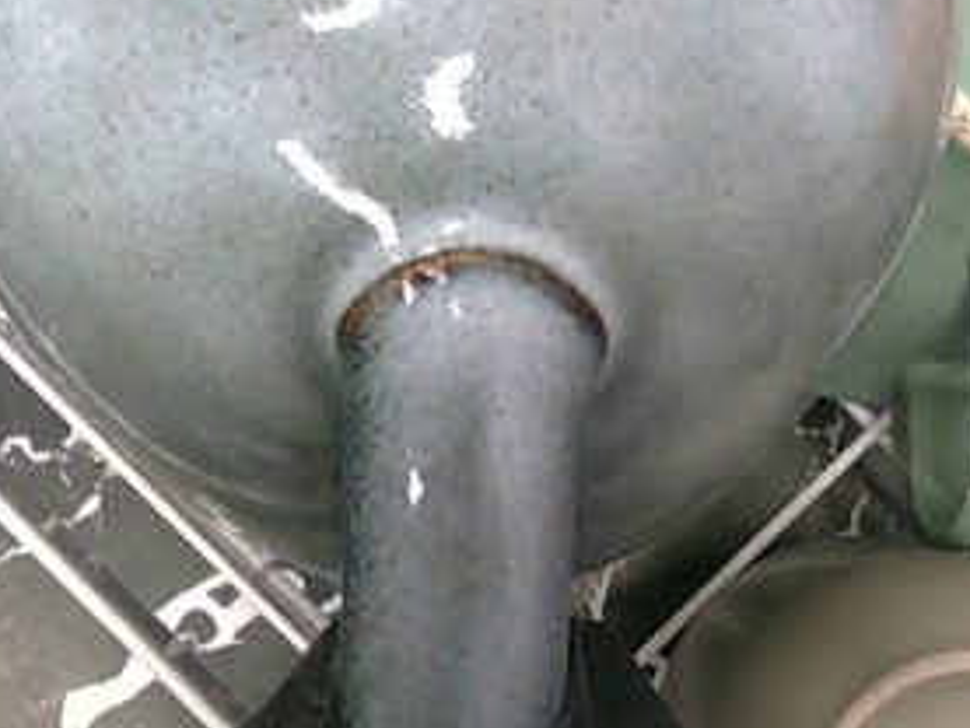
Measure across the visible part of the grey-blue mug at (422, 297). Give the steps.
Actual span ≈ 7.3 cm
Edge pixels: (5, 297), (873, 297)
Span in pixels = 873 - 5 = 868 px
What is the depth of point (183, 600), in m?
0.257
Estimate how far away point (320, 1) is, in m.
0.092
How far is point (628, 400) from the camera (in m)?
0.106
